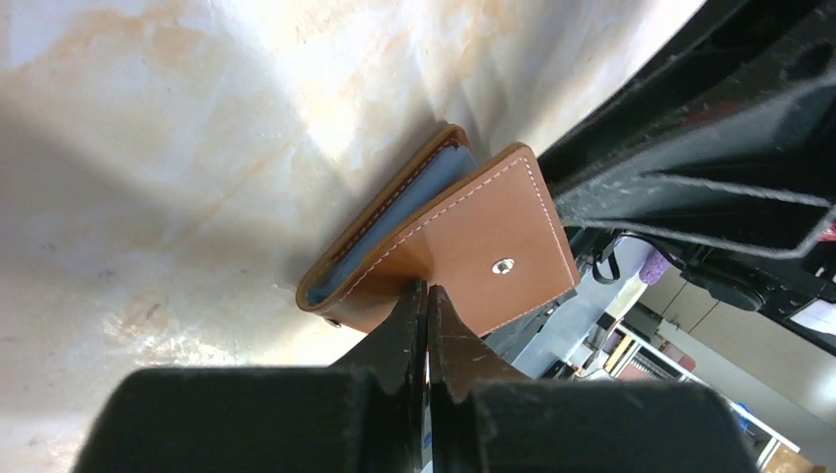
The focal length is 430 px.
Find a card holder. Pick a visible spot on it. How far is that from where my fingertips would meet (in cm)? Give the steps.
Where the fingertips would meet: at (425, 292), depth: about 14.9 cm
Card holder: at (459, 229), depth: about 13.1 cm
Ahead = object depth - fingertip depth = 13.1 - 14.9 = -1.8 cm
Right of the fingertips: about 1.1 cm
Down from the fingertips: about -2.2 cm
Distance = sqrt(ahead^2 + right^2 + down^2) = sqrt((-1.8)^2 + 1.1^2 + (-2.2)^2) = 3.0 cm
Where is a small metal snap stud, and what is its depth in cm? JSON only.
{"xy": [503, 265], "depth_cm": 15.0}
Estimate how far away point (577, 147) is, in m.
0.150
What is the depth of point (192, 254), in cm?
9.6
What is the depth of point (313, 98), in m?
0.096
